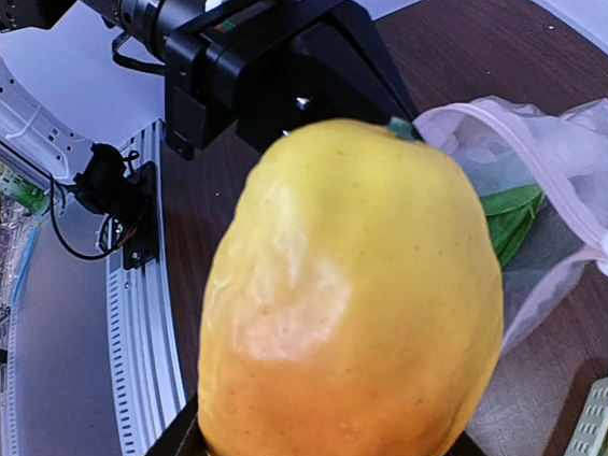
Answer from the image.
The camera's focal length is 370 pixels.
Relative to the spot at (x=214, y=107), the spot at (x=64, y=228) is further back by 529 mm.
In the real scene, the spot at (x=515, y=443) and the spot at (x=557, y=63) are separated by 461 mm, point to point.
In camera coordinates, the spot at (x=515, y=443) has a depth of 238 mm.
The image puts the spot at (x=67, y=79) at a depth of 535 mm.
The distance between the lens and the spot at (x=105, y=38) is 502 mm.
